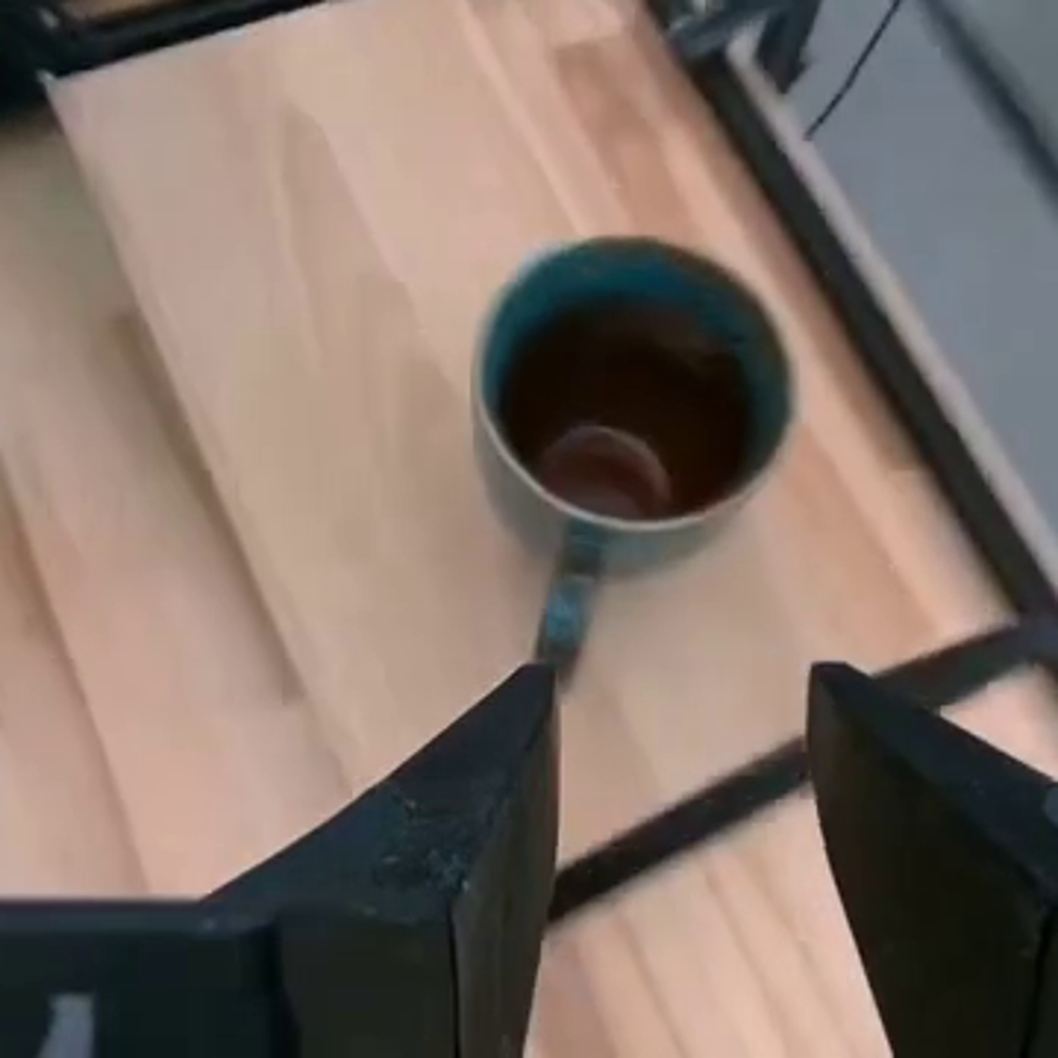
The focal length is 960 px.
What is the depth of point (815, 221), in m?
0.501
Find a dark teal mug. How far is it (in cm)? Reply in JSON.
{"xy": [633, 377], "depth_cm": 37.5}
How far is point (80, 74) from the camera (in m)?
0.430
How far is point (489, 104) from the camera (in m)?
0.457
